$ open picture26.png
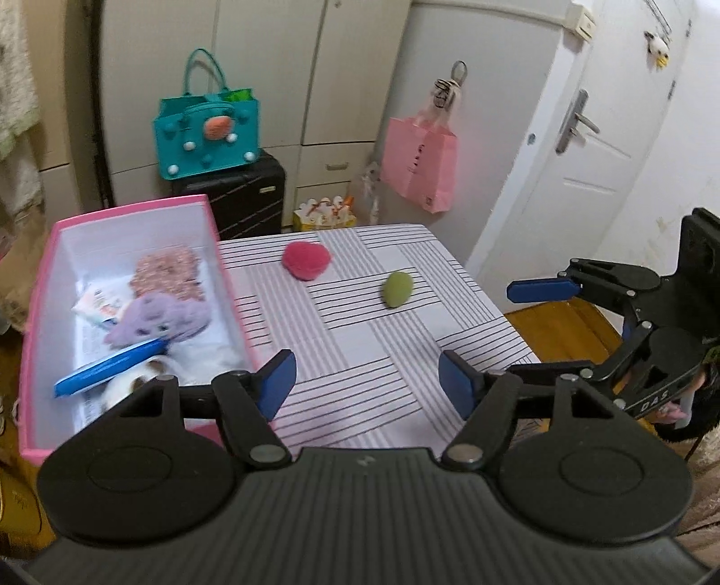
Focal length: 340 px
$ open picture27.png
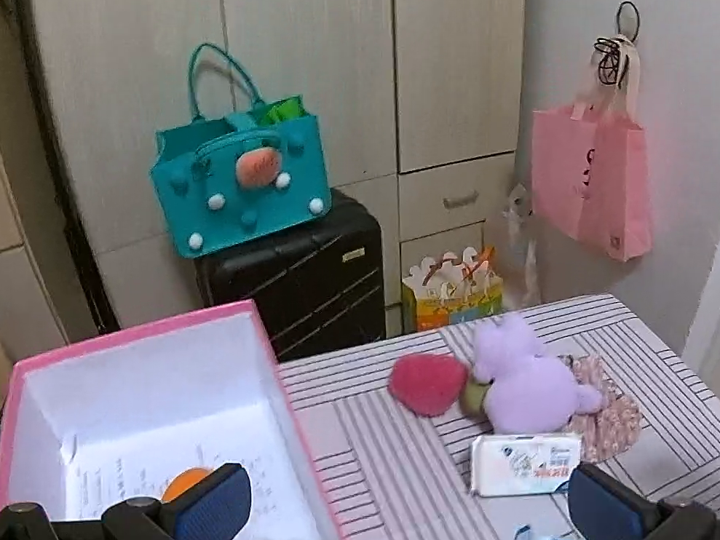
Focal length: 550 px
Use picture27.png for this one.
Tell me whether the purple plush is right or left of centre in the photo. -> right
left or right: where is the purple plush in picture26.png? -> left
